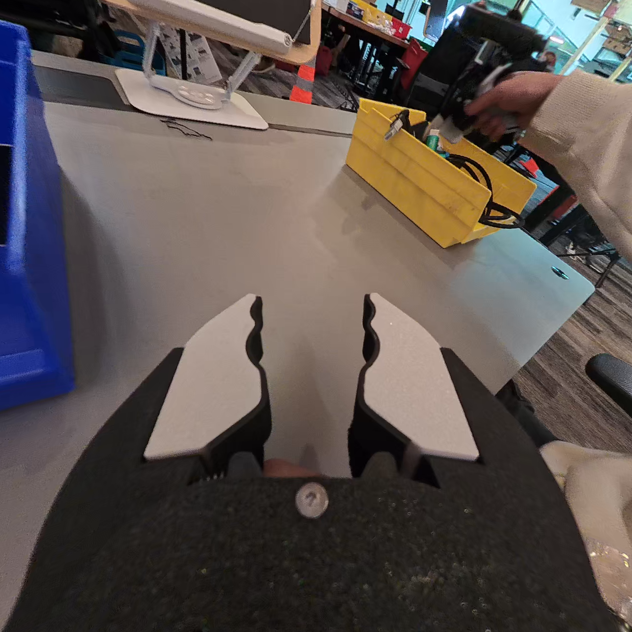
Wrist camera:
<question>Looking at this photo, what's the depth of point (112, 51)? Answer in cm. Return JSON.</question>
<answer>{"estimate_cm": 158.2}</answer>
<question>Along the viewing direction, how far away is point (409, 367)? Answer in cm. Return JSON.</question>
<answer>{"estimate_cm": 8.3}</answer>
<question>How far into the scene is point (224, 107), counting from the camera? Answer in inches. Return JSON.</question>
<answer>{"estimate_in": 19.8}</answer>
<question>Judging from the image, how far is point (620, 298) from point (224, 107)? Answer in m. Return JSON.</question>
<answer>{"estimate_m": 3.484}</answer>
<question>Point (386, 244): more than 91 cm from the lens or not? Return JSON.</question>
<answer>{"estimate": false}</answer>
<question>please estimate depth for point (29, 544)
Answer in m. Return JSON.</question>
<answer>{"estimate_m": 0.124}</answer>
